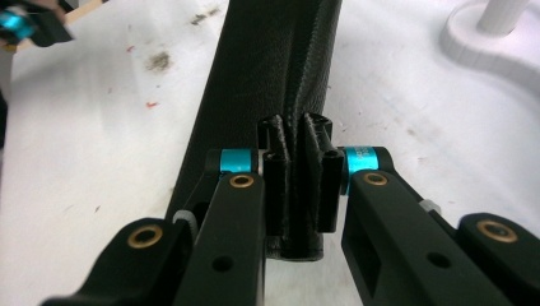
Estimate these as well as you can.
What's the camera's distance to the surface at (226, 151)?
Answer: 9.9cm.
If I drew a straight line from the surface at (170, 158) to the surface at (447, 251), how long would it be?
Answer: 18.9cm.
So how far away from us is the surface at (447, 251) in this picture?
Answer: 5.3cm.
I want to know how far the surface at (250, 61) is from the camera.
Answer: 17.3cm.
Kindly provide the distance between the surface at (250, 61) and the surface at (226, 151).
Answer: 9.4cm.
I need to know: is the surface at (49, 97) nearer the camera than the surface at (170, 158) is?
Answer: Nope.
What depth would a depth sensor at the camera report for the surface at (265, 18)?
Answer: 17.9cm.
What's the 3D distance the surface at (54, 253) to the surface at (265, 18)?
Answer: 21.5cm.
